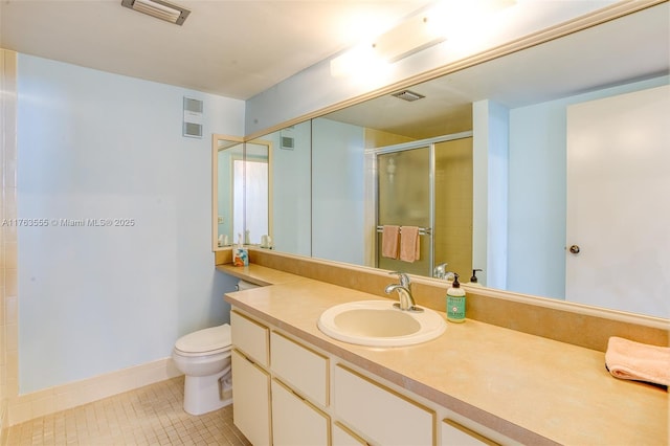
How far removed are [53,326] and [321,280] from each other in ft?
5.80

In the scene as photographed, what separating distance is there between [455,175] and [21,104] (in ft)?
8.47

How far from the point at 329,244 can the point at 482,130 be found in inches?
48.2

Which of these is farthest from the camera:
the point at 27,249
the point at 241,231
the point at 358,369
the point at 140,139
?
the point at 241,231

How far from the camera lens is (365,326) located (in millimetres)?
1549

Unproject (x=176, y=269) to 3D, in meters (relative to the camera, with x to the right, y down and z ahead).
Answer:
(-1.26, 0.37, 2.61)

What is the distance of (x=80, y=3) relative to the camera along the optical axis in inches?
59.2

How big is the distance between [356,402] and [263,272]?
1.52 m

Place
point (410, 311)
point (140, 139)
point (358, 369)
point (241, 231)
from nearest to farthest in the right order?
point (358, 369)
point (410, 311)
point (140, 139)
point (241, 231)

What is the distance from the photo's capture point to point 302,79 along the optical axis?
2.26 meters

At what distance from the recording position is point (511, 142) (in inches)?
53.5

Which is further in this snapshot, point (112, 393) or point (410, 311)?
point (112, 393)

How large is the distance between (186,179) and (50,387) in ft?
5.38

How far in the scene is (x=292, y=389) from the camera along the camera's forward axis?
1366 millimetres

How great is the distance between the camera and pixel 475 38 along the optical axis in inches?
52.9

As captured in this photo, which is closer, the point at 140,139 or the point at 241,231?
the point at 140,139

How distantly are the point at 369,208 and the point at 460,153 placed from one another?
2.66 ft

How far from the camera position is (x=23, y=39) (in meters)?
1.82

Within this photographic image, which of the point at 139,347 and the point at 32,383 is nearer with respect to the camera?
the point at 32,383

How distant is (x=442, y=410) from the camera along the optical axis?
86cm

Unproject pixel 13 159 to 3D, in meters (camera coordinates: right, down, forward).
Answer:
(-1.95, -0.38, 1.98)

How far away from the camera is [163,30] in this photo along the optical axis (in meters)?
1.74

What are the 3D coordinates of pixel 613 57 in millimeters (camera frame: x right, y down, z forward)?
(917, -545, 1077)
